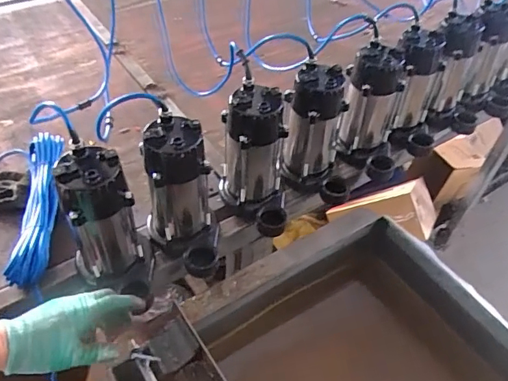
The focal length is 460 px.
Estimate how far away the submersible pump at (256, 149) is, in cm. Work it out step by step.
Edges: (264, 85), (262, 235)
True span ≈ 25.7 cm
Span in the image = √((264 - 262)² + (235 - 85)²) = 150 px
Depth = focal length · true span / span in the image = 460 · 25.7 / 150 = 78.8 cm
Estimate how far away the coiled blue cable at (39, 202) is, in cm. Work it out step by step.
Edges: (53, 134), (21, 288)
True span ≈ 28.1 cm
Span in the image = √((53 - 21)² + (288 - 134)²) = 157 px
Depth = focal length · true span / span in the image = 460 · 28.1 / 157 = 82.3 cm
